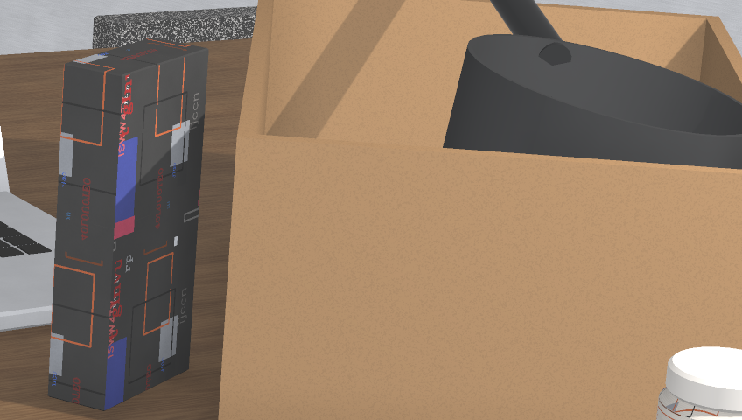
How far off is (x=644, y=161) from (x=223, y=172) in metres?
0.589

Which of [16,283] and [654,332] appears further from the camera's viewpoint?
[16,283]

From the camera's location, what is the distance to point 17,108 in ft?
7.282

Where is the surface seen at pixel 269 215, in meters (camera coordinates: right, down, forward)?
(-0.053, 0.003, 1.529)

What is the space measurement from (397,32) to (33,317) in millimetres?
333

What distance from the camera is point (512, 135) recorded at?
1.570 m

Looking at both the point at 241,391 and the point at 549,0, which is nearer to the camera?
the point at 241,391

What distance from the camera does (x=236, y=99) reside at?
229.8cm

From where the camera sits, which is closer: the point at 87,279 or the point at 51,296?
the point at 87,279

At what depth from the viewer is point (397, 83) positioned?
1911mm

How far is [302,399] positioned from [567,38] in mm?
439

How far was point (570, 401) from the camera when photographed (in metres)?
1.558

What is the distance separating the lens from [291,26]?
6.235 feet

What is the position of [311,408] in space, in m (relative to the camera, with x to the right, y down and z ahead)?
(-0.032, 0.106, 1.559)

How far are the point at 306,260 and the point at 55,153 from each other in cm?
60.2

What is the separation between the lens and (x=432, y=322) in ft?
5.071

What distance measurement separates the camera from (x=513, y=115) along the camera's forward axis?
1569 mm
